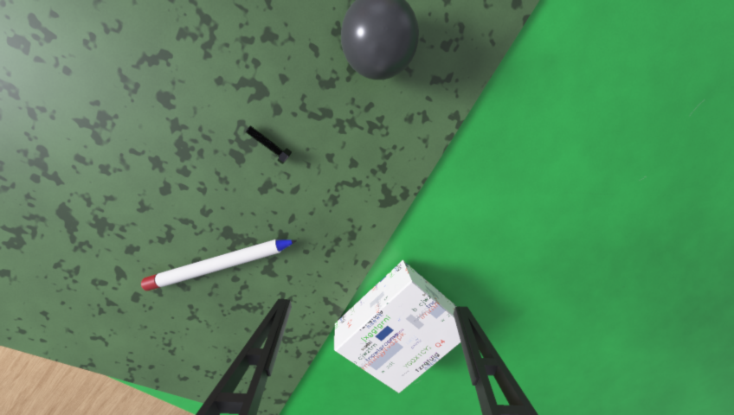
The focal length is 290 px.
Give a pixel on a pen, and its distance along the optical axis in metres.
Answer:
(215, 264), 0.209 metres

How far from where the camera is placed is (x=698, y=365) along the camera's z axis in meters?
0.312

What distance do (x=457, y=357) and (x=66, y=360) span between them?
32.9cm

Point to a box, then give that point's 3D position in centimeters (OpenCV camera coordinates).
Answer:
(398, 328), at (2.3, 9.0, 21.8)

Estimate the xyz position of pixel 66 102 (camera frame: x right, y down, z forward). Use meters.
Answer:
(-0.181, -0.063, 0.177)

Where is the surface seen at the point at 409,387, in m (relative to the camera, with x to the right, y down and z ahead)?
(0.041, 0.174, 0.283)

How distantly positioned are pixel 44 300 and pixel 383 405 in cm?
29.2

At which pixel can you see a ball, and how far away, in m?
(379, 37), 0.143 m

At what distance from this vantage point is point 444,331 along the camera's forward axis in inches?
8.76

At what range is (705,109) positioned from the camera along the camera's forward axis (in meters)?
0.219

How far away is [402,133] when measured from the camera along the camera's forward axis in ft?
0.661

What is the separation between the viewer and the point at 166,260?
215mm

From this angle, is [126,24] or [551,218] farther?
[551,218]

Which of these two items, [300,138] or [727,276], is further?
[727,276]

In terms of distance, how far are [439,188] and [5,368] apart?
73.24 inches

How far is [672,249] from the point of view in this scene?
259 millimetres

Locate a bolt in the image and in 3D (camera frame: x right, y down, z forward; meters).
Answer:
[269, 144], at (-0.063, -0.040, 0.189)

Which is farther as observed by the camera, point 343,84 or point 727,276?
point 727,276

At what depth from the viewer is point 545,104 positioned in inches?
8.14

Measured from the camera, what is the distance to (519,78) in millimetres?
199
